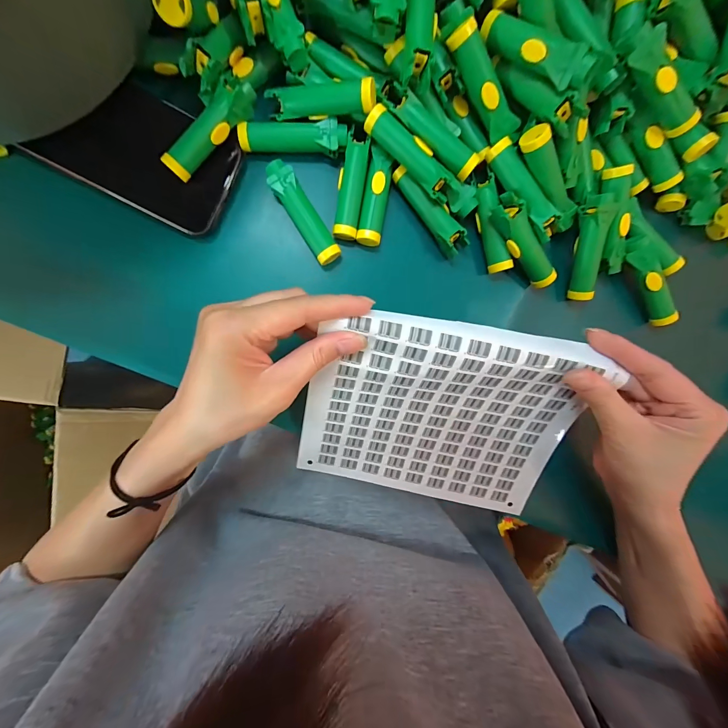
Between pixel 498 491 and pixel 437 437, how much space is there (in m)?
0.084

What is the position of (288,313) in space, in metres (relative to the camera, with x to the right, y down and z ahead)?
(-0.042, -0.028, 0.181)

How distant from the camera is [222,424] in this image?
0.600 feet

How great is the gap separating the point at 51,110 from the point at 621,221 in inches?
16.48

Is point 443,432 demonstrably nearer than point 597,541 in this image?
Yes

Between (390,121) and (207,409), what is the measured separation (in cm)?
23.1

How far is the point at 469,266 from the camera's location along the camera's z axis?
27.7cm

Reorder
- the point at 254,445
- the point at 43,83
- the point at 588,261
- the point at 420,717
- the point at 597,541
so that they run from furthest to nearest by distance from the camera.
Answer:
the point at 254,445 > the point at 597,541 > the point at 588,261 > the point at 43,83 > the point at 420,717

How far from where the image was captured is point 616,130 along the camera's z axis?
245 mm

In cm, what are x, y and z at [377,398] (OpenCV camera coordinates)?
(1.0, 2.7, 24.6)

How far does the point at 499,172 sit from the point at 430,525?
0.318 m

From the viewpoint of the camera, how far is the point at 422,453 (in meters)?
0.280

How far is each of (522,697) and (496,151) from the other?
0.345m

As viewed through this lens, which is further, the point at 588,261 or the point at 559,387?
the point at 588,261

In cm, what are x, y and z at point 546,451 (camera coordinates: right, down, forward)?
(15.4, 7.4, 27.3)

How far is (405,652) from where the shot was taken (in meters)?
0.198

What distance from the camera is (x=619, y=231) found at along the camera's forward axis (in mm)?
258

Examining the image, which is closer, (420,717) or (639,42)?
(420,717)

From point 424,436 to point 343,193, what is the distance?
0.675 ft

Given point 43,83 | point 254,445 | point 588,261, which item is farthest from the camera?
point 254,445

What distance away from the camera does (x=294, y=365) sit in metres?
0.194

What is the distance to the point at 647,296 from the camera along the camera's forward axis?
0.907 ft

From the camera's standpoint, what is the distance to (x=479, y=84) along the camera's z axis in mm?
224
